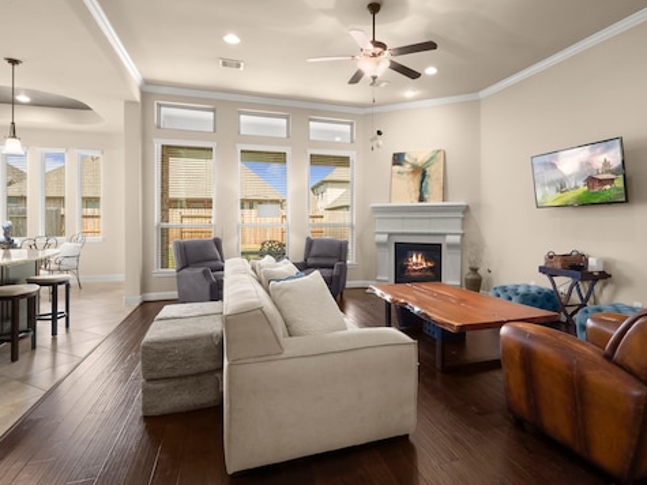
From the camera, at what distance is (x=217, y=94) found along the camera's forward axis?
19.8 feet

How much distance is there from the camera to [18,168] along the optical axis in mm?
7673

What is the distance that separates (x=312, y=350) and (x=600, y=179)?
371cm

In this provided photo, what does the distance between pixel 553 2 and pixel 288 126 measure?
4.33m

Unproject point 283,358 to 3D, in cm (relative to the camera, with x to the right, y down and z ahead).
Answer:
(-18, 55, 179)

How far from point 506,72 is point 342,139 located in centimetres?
296

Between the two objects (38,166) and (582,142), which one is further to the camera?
(38,166)

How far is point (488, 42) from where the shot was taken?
4057mm

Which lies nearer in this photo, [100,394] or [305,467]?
[305,467]

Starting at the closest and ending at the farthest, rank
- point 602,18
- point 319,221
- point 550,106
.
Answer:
point 602,18 < point 550,106 < point 319,221

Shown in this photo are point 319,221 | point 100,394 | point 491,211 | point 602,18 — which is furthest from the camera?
point 319,221

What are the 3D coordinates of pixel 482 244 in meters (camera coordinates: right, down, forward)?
(2.64, 0.03, 5.73)

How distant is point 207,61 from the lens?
4869mm

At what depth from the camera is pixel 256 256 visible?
639 centimetres

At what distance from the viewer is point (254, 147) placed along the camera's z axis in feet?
20.7

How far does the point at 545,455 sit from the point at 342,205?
17.2ft

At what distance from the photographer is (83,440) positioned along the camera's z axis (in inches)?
88.5

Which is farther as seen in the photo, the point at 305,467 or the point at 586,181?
the point at 586,181

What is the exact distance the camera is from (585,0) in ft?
10.4

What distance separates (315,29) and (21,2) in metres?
2.53

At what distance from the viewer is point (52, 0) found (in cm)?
310

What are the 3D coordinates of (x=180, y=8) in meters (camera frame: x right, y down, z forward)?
(-1.40, -2.34, 3.67)

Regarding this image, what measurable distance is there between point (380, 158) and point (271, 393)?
5.38 metres
